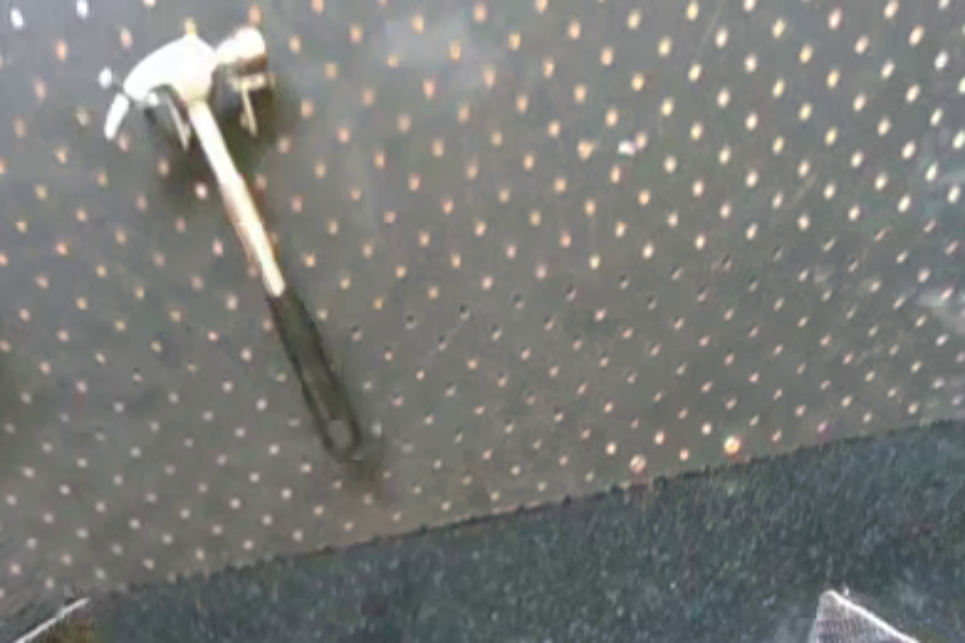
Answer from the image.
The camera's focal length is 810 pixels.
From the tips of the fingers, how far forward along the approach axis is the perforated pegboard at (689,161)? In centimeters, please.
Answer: approximately 29.1 cm
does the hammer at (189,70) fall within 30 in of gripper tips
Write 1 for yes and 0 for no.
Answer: 1
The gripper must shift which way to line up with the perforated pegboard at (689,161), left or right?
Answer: right
